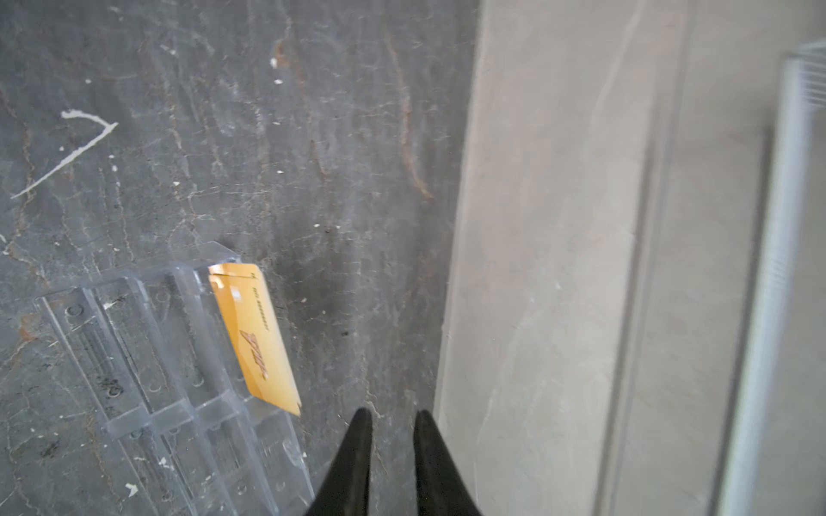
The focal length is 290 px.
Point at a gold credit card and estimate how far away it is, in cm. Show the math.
Pixel: (236, 280)
Endpoints: (231, 263), (281, 408)
Size in the image = √((281 - 231)² + (408 - 263)²) = 153 px
Real size ≈ 8.9 cm
Distance from the camera = focal length · real size / size in the image = 290 · 8.9 / 153 = 16.9 cm
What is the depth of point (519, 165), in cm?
38.5
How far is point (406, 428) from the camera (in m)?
0.411
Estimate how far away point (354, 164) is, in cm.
30.8
